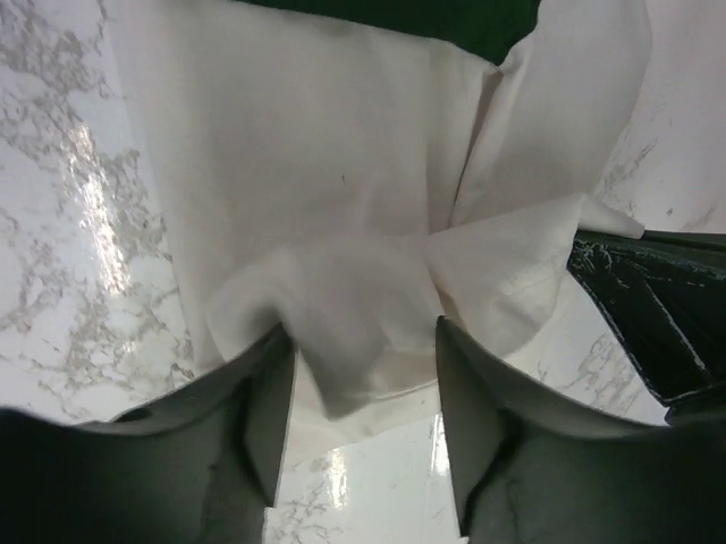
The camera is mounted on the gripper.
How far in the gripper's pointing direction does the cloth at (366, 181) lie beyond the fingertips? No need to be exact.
Close to 9 centimetres.
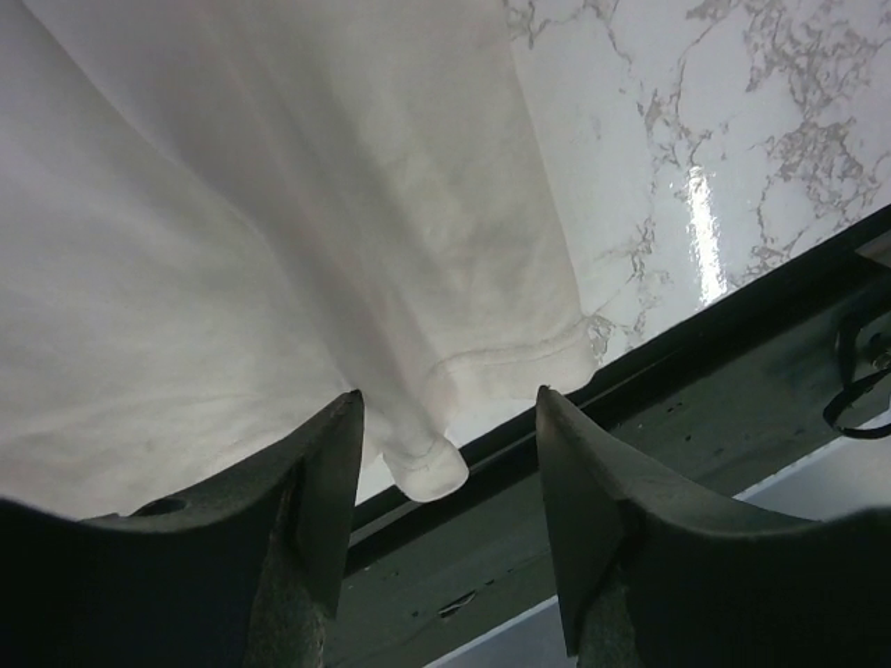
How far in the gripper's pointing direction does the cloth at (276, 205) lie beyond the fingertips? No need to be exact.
Close to 3 centimetres.
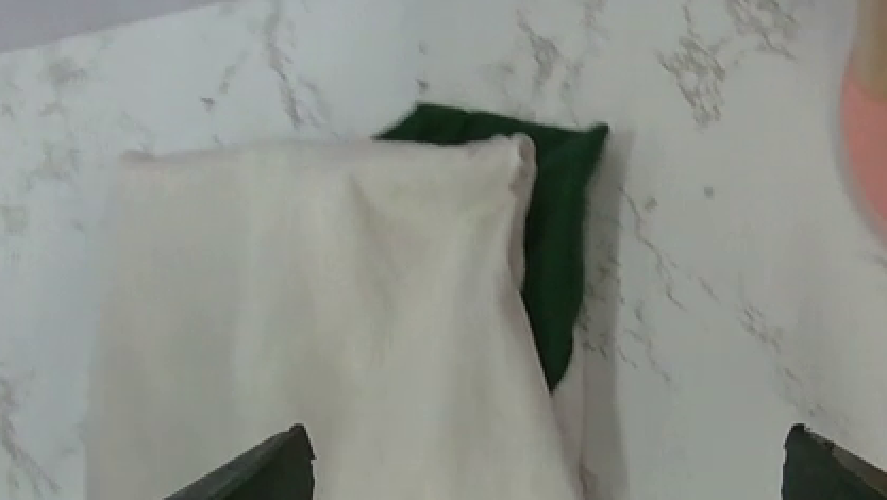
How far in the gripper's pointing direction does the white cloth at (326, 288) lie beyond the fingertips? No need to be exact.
Close to 17 centimetres.
